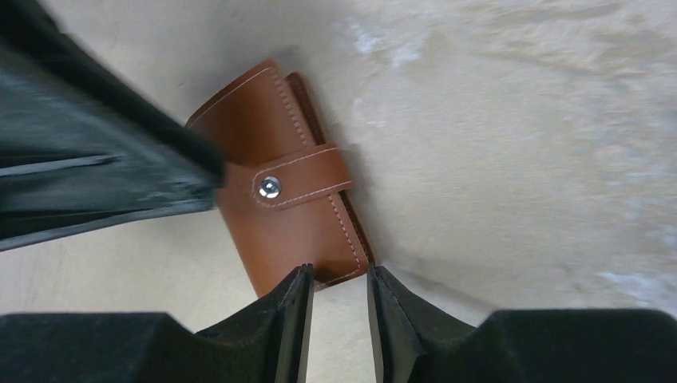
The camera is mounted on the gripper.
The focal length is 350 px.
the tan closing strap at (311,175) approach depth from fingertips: 0.03 m.
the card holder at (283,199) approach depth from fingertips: 0.02 m.
